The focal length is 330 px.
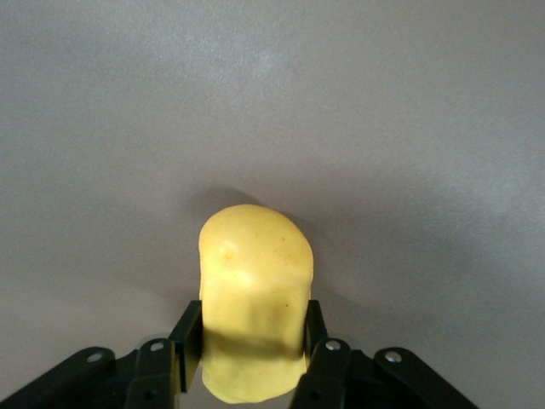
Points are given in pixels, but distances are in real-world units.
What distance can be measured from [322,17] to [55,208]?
0.15 m

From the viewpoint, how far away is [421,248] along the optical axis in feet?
0.51

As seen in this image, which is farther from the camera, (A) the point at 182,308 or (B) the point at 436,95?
(A) the point at 182,308

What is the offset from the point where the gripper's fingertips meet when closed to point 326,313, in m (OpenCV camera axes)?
(0.037, -0.008, 0.005)

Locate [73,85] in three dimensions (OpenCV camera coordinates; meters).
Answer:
(-0.093, -0.056, 0.150)

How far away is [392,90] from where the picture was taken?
5.50 inches

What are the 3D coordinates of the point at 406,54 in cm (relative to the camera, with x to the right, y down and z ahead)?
(5.5, -6.4, 13.6)

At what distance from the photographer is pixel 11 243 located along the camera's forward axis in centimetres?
17.1

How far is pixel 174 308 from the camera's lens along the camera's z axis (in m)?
0.17

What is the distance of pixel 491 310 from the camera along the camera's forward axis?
16.0 centimetres

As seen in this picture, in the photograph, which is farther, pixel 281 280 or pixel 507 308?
pixel 507 308

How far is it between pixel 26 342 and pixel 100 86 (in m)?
0.15

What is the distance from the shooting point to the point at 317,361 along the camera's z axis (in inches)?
4.20

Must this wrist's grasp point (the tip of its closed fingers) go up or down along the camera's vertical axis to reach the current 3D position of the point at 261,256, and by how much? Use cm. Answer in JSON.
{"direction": "up", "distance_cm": 4.3}

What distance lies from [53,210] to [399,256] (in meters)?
0.17

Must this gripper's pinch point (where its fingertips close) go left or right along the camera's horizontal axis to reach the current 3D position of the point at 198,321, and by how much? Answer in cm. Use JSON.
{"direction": "left", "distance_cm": 2.3}

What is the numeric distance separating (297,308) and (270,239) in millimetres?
33

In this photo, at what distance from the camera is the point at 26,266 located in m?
0.17

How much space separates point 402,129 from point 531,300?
0.10 m

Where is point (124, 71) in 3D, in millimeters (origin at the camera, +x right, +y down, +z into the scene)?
(-67, -61, 147)

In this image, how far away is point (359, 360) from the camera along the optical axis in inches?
4.52

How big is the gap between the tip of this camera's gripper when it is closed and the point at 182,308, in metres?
0.04

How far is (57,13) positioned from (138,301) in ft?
0.46

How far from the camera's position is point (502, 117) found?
0.14 meters
